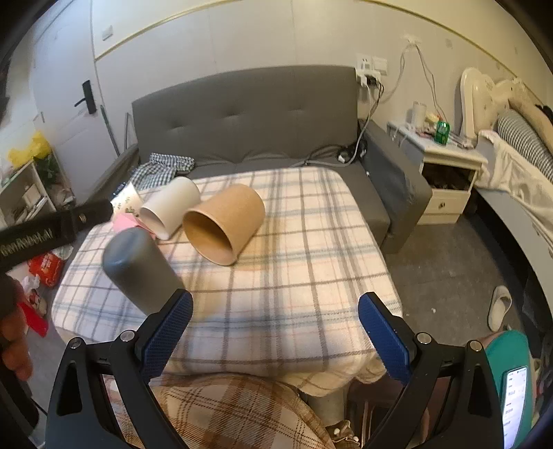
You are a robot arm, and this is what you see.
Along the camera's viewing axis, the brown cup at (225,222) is 23.6 centimeters out.
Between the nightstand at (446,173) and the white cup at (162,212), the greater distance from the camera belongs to the nightstand.
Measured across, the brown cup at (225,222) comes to 7.7 centimeters.
